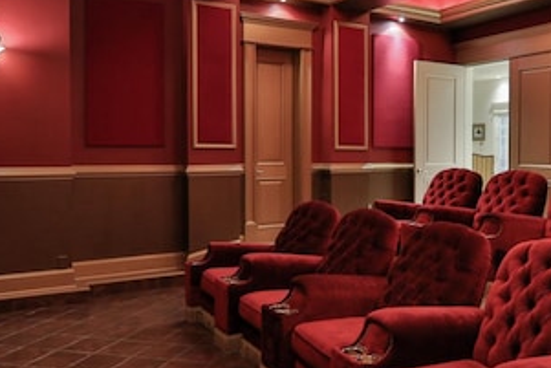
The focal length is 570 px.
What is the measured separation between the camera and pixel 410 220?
17.2 ft

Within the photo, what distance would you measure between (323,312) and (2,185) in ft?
10.9

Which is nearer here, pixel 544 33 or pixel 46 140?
pixel 46 140

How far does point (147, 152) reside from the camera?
6012 mm

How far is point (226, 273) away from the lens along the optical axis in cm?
411

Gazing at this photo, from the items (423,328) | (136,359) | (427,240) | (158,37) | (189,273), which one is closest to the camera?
(423,328)

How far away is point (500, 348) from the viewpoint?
2.11 m

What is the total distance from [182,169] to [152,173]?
281mm

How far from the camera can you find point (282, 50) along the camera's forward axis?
7026mm

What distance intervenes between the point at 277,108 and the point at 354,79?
1006 millimetres

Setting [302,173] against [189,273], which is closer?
[189,273]

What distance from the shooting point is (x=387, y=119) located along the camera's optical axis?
7365 mm

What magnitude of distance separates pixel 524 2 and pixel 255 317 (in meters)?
4.99

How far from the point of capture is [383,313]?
232cm

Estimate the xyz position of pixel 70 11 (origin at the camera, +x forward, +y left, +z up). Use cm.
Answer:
(559, 180, 157)

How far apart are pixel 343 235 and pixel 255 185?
3.61 m

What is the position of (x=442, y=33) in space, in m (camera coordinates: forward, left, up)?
(7.81, -2.37, 2.15)

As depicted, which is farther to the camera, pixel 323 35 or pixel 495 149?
pixel 495 149

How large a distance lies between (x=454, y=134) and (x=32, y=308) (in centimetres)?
518

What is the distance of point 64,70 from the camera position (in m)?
5.28

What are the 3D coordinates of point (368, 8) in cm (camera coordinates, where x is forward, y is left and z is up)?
(666, -112, 210)

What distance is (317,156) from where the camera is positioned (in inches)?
275

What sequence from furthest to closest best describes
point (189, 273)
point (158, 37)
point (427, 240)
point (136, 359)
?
1. point (158, 37)
2. point (189, 273)
3. point (136, 359)
4. point (427, 240)
